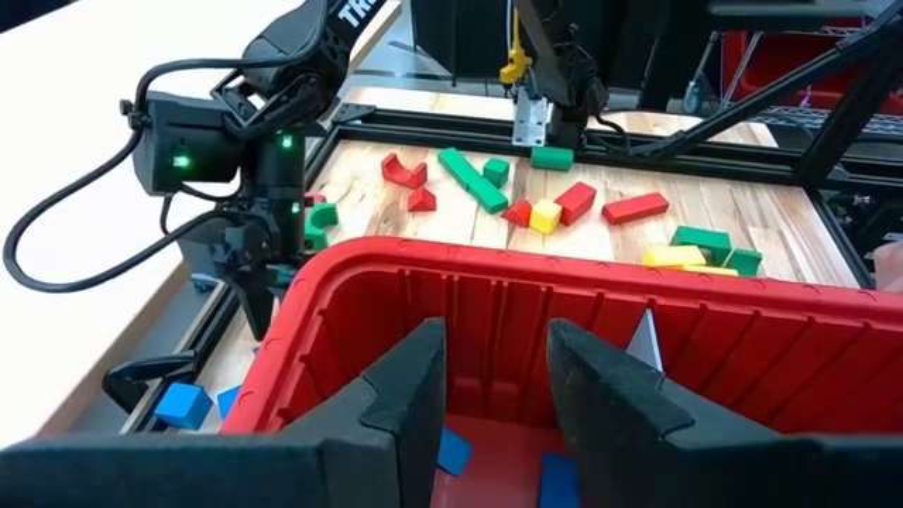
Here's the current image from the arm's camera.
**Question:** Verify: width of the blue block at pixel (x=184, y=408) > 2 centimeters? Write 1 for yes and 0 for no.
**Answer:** 1

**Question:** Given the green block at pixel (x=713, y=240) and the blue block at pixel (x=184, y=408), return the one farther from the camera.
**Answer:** The green block.

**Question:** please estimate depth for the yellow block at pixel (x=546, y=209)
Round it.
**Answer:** 0.59 meters.

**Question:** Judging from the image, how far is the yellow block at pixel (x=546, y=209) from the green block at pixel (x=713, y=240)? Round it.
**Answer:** 0.21 meters.

